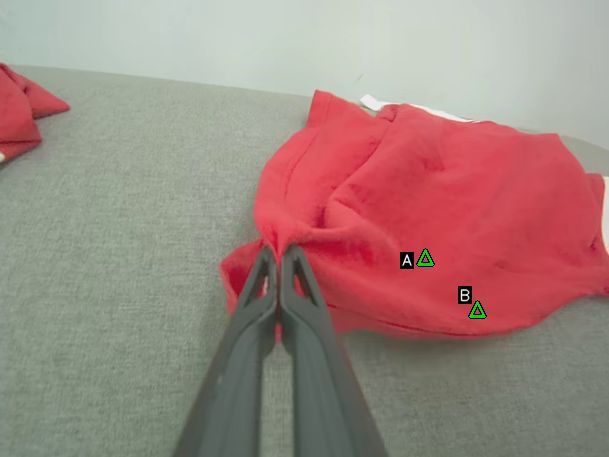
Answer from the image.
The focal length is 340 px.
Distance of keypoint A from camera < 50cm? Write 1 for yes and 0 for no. 1
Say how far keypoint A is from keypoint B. 3.7cm
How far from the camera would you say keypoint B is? 18.8cm
